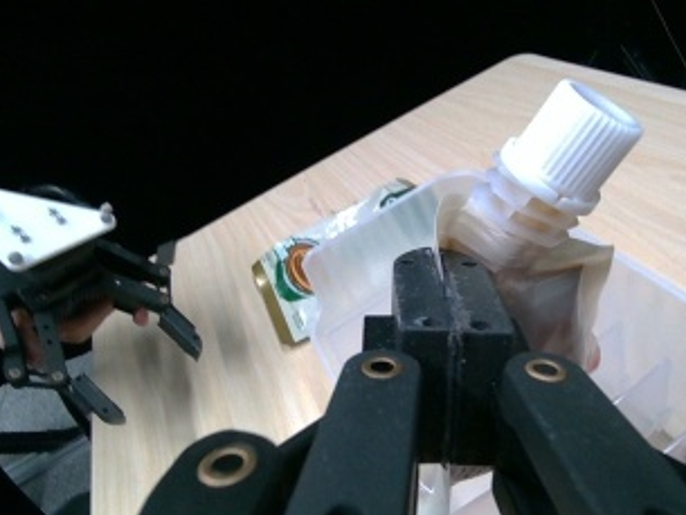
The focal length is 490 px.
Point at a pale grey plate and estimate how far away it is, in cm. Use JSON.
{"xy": [16, 221], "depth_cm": 27.5}
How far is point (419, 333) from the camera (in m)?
0.078
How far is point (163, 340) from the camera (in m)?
0.431
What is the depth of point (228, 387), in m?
0.367
